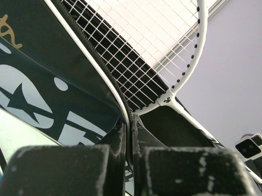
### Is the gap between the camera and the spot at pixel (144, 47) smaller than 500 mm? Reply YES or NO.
NO.

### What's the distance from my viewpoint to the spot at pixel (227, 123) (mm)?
767

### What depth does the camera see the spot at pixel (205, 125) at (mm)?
826

